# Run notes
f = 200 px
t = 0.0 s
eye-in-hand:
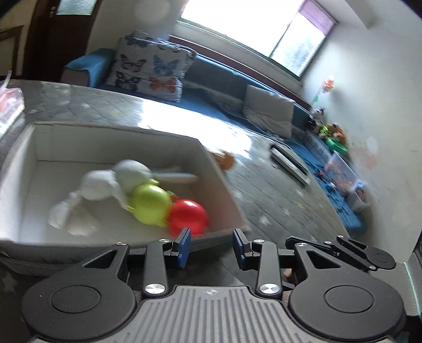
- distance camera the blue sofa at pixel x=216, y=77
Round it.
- Approximately 168 cm.
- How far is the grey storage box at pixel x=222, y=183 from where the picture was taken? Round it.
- Roughly 27 cm from the viewpoint.
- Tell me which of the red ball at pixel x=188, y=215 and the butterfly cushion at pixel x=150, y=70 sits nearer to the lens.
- The red ball is closer to the camera.
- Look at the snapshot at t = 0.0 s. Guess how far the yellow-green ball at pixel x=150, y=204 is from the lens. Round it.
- Depth: 22 cm.
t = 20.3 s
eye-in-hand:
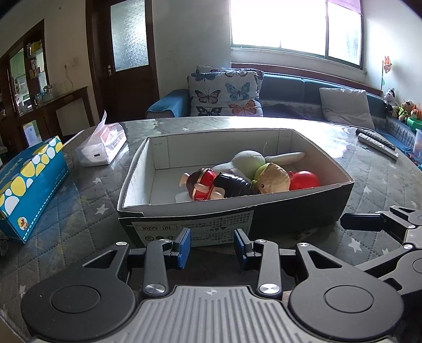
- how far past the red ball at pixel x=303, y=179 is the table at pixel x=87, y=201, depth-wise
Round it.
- By about 5 cm.
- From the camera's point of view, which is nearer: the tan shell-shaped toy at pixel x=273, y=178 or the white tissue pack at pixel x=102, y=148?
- It looks like the tan shell-shaped toy is nearer.
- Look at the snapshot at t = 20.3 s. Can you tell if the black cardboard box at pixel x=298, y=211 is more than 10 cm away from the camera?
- yes
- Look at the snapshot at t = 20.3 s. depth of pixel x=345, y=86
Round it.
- Maybe 166 cm.
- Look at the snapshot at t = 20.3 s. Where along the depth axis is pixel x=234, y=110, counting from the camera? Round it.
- Approximately 151 cm.
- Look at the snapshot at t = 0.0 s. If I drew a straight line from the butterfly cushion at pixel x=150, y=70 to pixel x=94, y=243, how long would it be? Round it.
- Around 148 cm.
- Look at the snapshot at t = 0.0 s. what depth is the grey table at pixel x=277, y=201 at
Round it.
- I'd say 43 cm.
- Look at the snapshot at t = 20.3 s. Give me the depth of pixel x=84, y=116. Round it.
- Estimated at 205 cm.
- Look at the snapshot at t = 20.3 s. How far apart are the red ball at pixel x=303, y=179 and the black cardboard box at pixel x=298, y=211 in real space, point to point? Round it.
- It comes to 7 cm.
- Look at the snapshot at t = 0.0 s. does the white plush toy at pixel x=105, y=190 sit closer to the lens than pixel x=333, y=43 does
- yes
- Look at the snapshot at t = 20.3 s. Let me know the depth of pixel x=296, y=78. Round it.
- That's 162 cm.
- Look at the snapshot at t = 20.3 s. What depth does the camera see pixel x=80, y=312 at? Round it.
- Somewhere near 4 cm.
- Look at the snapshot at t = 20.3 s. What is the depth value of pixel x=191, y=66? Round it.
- 172 cm, roughly.
